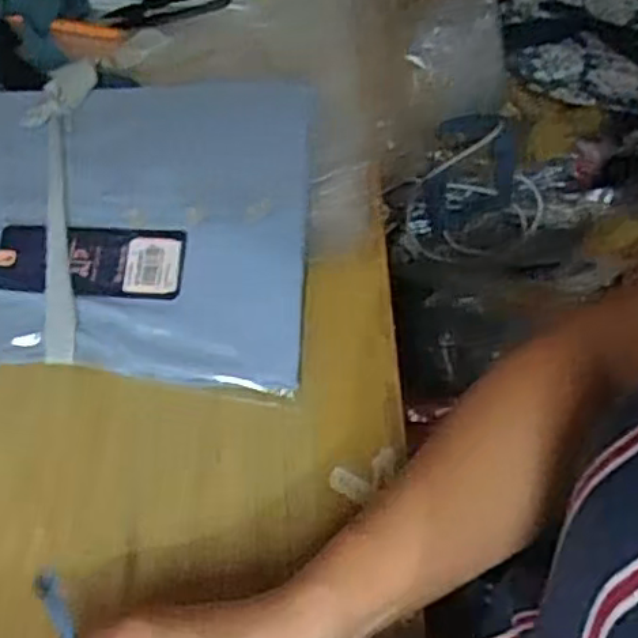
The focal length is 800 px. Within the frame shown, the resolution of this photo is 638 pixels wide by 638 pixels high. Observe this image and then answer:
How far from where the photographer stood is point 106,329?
455 millimetres

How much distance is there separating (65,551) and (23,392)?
0.090 metres

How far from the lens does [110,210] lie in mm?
488

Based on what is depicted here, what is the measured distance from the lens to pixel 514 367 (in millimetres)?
377

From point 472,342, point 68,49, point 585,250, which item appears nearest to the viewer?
point 68,49

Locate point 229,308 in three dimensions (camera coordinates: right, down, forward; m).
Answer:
(-0.053, -0.007, 0.466)

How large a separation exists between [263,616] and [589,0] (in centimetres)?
92.9

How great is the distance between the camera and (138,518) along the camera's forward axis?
43.0cm

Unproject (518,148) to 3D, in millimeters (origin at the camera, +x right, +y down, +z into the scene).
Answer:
(214, -187, 904)

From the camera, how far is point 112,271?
0.471m

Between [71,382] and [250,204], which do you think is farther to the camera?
[250,204]

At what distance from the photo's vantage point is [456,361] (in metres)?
0.864

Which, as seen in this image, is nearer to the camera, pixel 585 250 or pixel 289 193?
pixel 289 193

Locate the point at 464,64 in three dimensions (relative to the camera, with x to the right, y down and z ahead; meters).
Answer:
(0.162, -0.290, 0.926)

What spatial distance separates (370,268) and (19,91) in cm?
27.3

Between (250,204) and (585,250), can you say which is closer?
(250,204)

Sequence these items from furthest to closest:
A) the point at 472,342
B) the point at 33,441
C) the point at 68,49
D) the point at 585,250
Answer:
the point at 472,342, the point at 585,250, the point at 68,49, the point at 33,441

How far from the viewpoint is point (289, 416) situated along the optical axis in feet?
1.475

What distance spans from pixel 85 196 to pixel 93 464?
0.173 meters

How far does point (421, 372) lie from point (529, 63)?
0.420 m

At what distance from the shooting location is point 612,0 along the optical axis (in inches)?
40.97

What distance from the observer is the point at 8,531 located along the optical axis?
41.9cm

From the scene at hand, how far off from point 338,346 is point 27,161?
23.6cm
